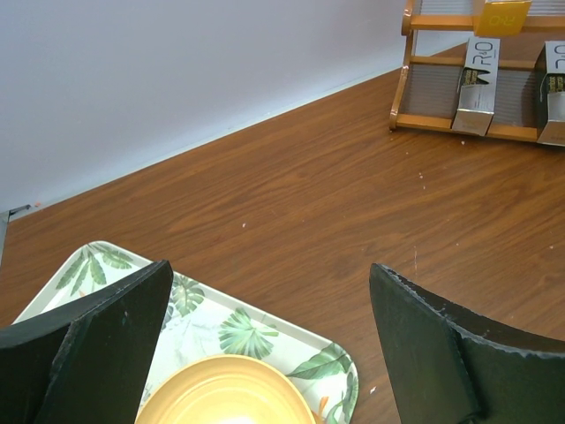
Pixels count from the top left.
How far back from the lens is the spot at [59, 29] in mm? Number only.
459
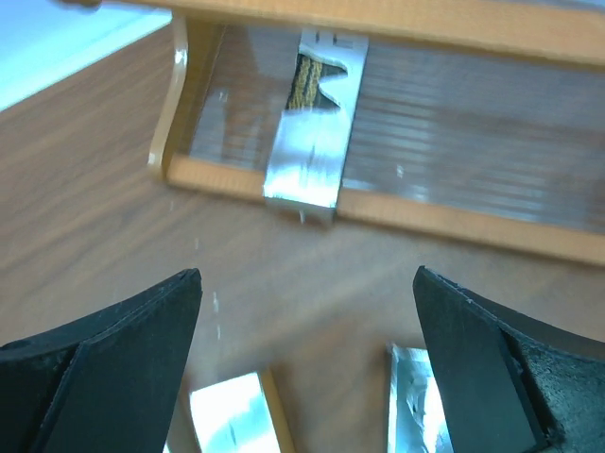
How far back from the lens is the spot at [410, 83] in mm? Number only.
311
